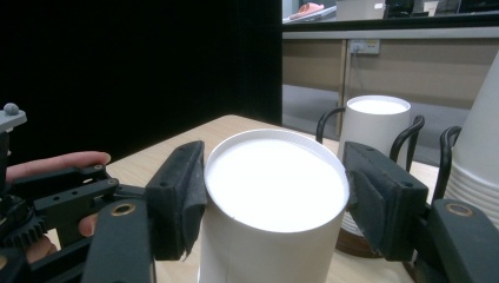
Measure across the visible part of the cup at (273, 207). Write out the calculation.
True size ~ 4.2 cm
Edges: (208, 203), (342, 212)
Size in the image = sqrt((342 - 208)**2 + (212 - 203)**2) = 134 px
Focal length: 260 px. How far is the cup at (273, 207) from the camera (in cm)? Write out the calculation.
Distance = focal length * true size / size in the image = 260 * 4.2 / 134 = 8.1 cm
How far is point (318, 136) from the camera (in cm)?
24.8
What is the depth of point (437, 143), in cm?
159.3
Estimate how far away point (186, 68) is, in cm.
115.5
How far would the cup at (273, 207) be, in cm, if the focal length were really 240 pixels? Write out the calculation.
Distance = focal length * true size / size in the image = 240 * 4.2 / 134 = 7.5 cm
